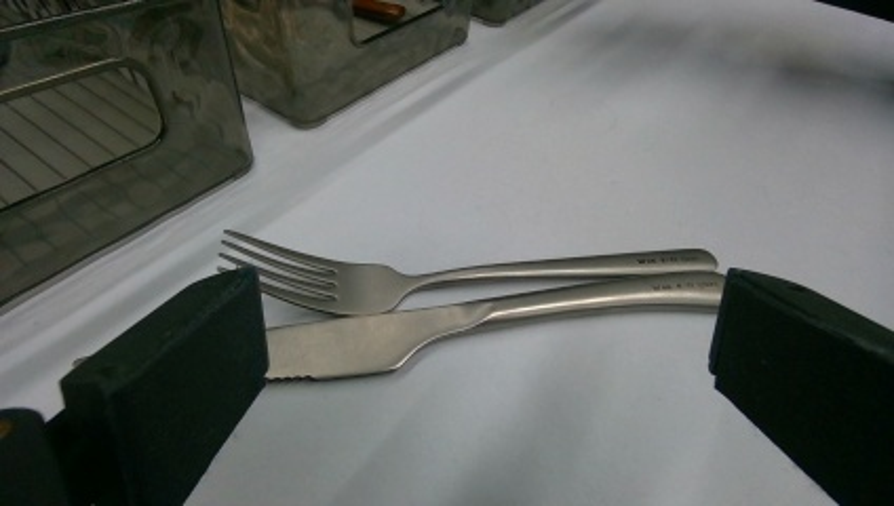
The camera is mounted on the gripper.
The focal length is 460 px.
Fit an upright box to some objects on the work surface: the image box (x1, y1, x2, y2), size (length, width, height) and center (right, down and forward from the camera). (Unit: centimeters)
- silver metal fork: [219, 230, 717, 316], [19.9, 3.5, 1.5], [1.5, 0.7, 17.3] cm

